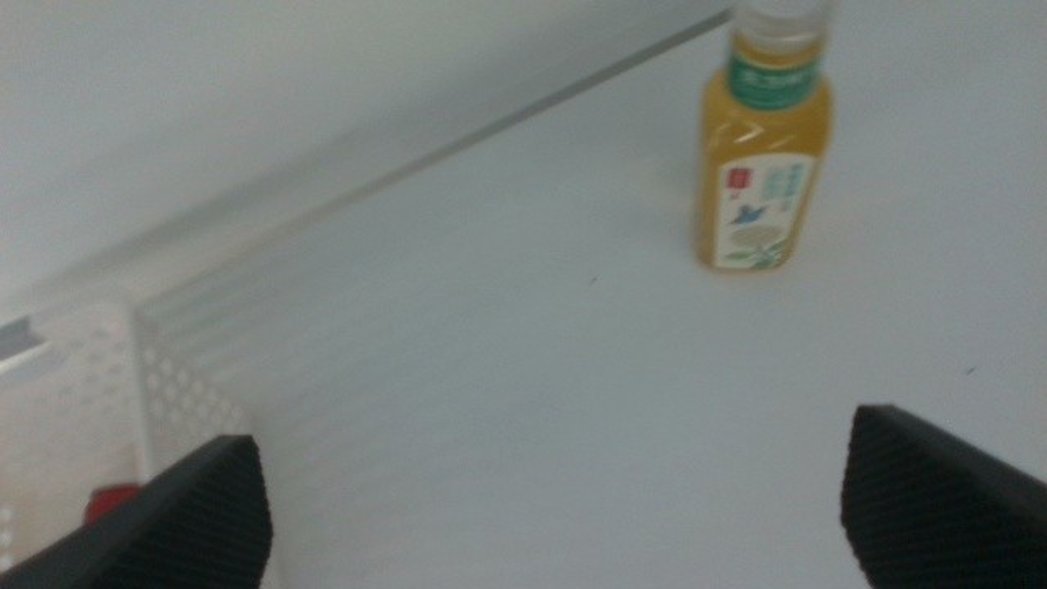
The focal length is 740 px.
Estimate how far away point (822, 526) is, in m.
0.402
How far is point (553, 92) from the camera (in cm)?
57.8
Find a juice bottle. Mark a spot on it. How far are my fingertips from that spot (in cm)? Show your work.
Where the fingertips would meet: pixel (554, 475), depth ~ 11.9 cm
Juice bottle: pixel (764, 156), depth ~ 35.7 cm
Ahead = object depth - fingertip depth = 35.7 - 11.9 = 23.8 cm
Right of the fingertips ~ 10.8 cm
Down from the fingertips ~ -9.7 cm
Distance = sqrt(ahead**2 + right**2 + down**2) = sqrt(23.8**2 + 10.8**2 + (-9.7)**2) = 27.9 cm
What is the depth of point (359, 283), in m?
0.527
